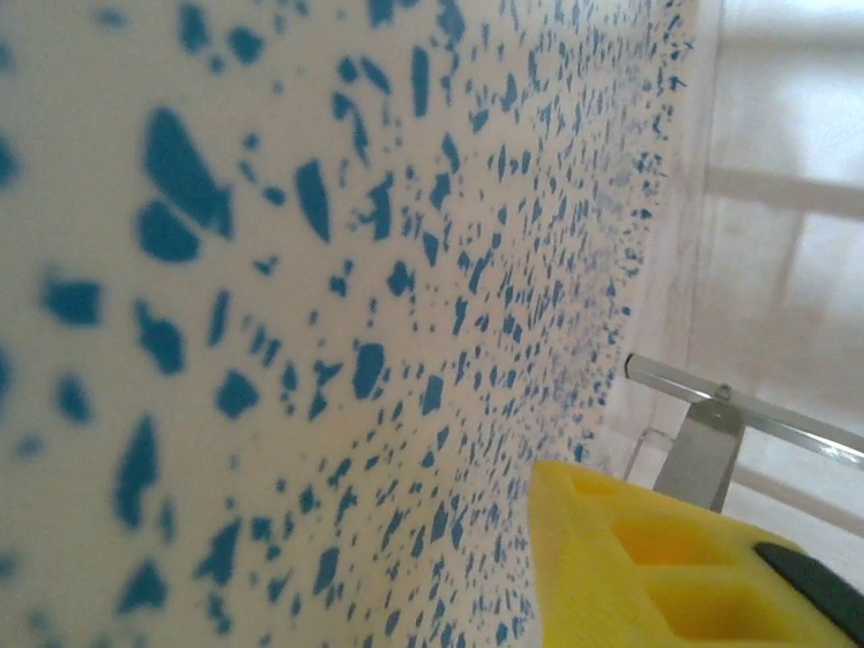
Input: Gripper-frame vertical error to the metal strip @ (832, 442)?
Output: 11.4 centimeters down
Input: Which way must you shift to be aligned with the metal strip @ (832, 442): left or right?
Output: Right
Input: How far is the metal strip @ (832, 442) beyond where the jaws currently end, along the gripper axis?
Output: Roughly 14.0 centimeters
